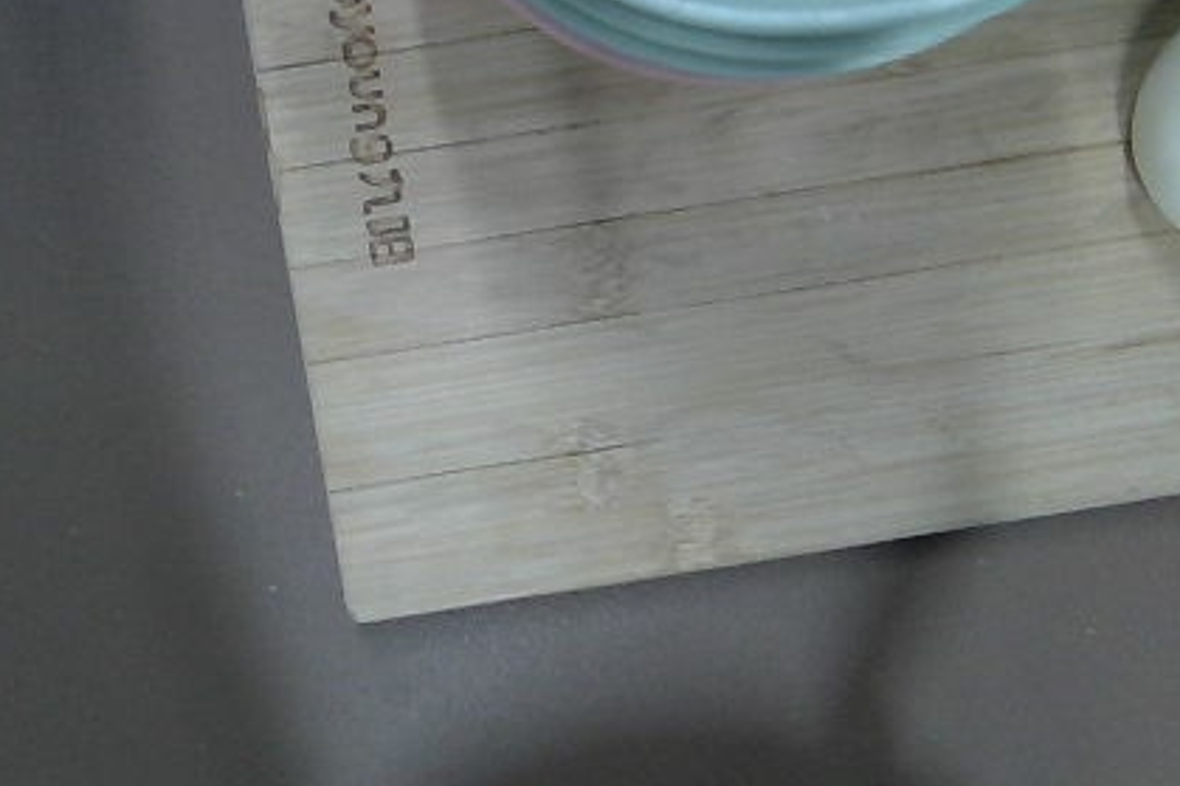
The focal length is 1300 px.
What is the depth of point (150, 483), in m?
0.32
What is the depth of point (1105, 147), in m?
0.30
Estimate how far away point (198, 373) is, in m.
0.32
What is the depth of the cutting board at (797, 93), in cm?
29.3
